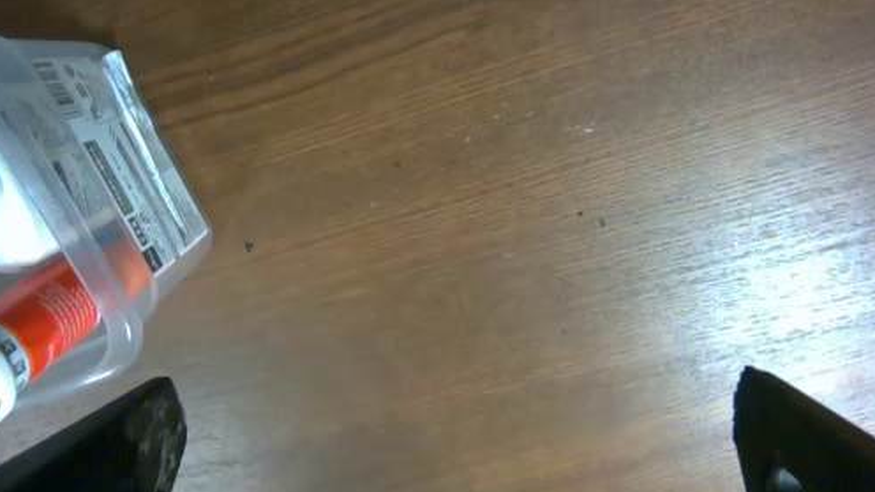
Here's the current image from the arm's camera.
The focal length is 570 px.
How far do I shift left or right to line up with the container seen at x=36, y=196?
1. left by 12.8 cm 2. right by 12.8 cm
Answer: 1. left by 12.8 cm
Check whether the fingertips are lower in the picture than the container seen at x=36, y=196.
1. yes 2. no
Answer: 1. yes
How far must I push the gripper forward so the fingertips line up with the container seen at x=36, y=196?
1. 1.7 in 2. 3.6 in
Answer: 2. 3.6 in
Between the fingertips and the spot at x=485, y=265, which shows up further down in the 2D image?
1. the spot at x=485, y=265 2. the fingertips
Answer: 2. the fingertips
